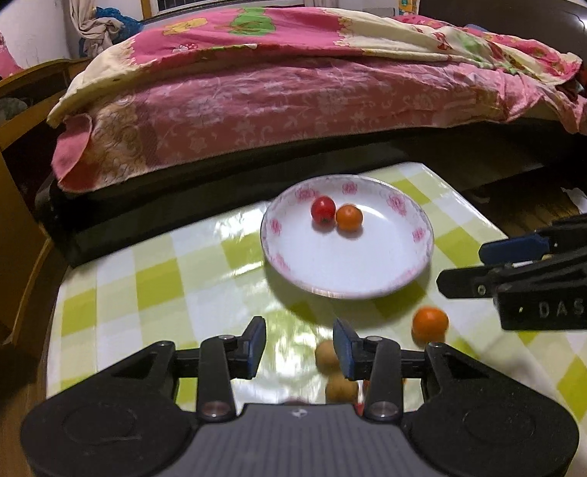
> What distance is the surface at (101,279) from the camera at?
29.3 cm
> What distance is the surface at (445,170) from the camera at?
47.6 cm
> What distance is the surface at (408,132) from the camera at?
40.7 cm
> What distance is the surface at (336,156) from the camera at?
38.3 cm
> What distance is the surface at (126,50) from the camera at?
32.5 cm
> What distance is the surface at (348,90) from the camera at?
34.4 cm
> What's the camera depth reading for the surface at (329,126)?
36.7 cm
> The surface at (445,170) from the surface at (126,50), distance?
60.1 cm
